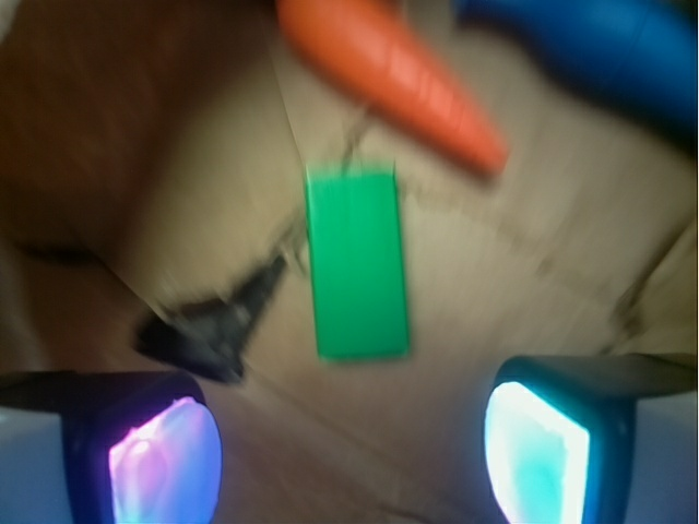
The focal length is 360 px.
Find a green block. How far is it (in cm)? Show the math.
Position in the image: (353, 212)
Opposite edges: (349, 167), (364, 358)
Span in pixels = √((364 − 349)² + (358 − 167)²) = 192 px
Actual span ≈ 6.2 cm
Depth = focal length × actual span ÷ span in pixels = 360 × 6.2 ÷ 192 = 11.6 cm
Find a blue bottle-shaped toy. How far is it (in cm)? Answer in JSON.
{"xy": [627, 51], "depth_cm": 9.2}
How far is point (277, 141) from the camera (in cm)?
14.1
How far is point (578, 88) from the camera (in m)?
0.116
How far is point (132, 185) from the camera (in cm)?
14.9
